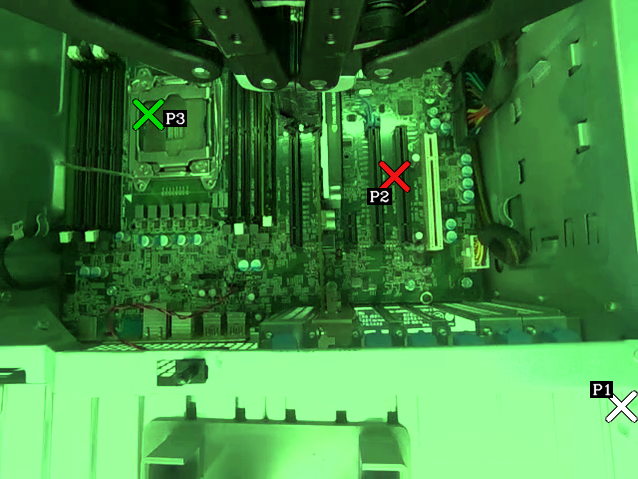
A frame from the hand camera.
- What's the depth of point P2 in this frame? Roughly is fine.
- 30 centimeters
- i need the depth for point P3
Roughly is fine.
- 31 centimeters
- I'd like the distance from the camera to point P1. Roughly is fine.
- 29 centimeters
